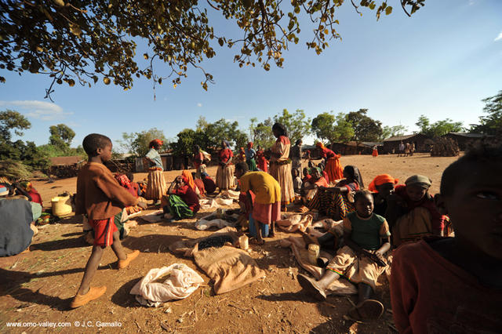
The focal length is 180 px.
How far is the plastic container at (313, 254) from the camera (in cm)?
289.6
